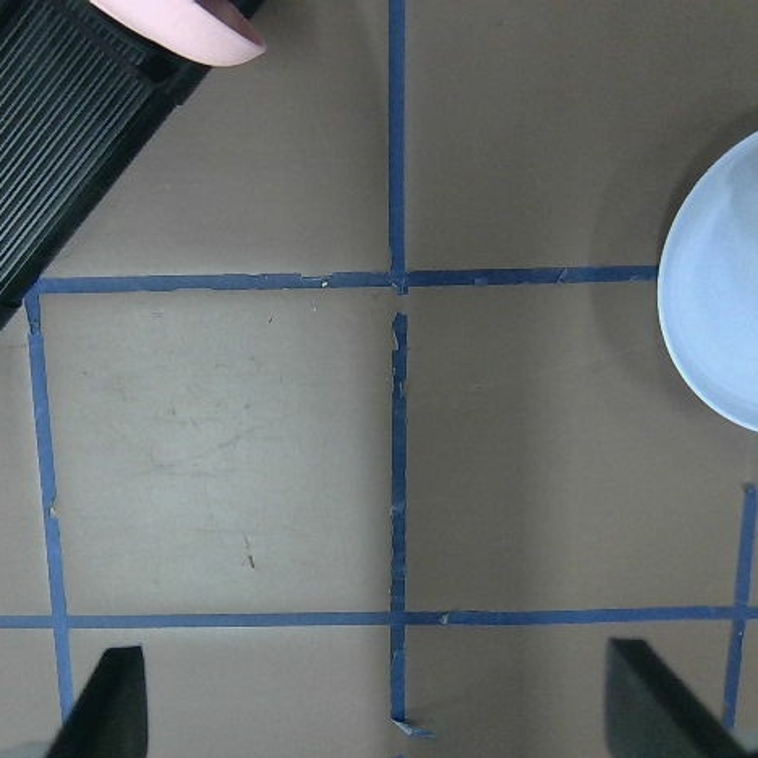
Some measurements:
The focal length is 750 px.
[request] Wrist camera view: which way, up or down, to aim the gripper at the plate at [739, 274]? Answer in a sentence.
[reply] Pointing the TCP at the plate at [739, 274] means moving it in the image up.
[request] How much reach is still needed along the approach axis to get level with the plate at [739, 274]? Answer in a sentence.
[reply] In the gripper's forward direction, the gap from the tips to the plate at [739, 274] measures 335 millimeters.
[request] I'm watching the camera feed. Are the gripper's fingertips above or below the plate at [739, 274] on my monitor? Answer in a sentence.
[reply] The gripper's fingertips appear below the plate at [739, 274] in the camera image.
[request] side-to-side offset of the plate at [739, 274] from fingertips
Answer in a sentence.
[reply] To be in line with the plate at [739, 274], the fingertips should slide 260 millimeters right.
